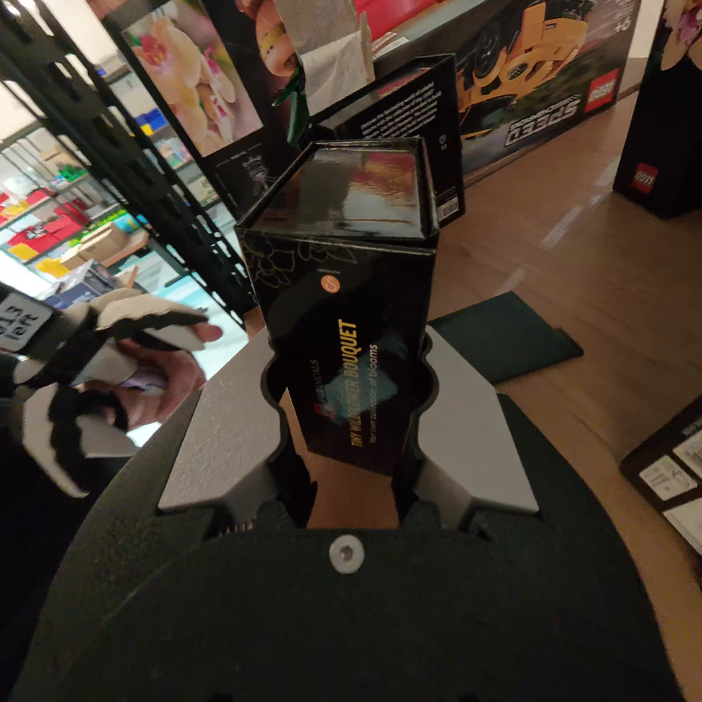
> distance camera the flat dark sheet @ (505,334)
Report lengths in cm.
21.7 centimeters
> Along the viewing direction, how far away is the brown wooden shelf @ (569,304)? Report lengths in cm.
21.4 centimeters
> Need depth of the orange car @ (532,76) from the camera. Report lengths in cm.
30.6 centimeters
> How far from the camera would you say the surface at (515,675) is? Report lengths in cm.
3.8 centimeters
